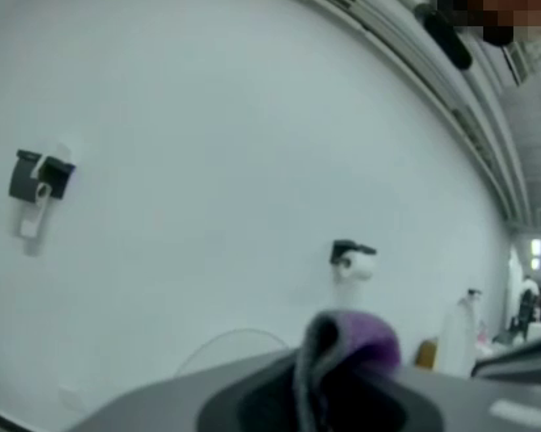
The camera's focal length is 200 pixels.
Operator: Depth estimate for the point at (465, 202), please.
Robot: Looks like 129.8 centimeters.
Operator: Let me know the depth of the point at (474, 120).
Robot: Close to 118.1 centimeters.
Operator: I want to know how far the point at (259, 321) is from the camera.
Robot: The depth is 60.5 centimeters.
Operator: How much distance separates the camera from the point at (205, 196)?
Robot: Roughly 62.1 centimeters.
Operator: Of the point at (242, 154) and the point at (448, 135), which is a longer way from the camera?
Robot: The point at (448, 135), I'd say.
Operator: Determine the distance from the point at (242, 154) to the point at (448, 135).
Robot: About 185.5 centimeters.
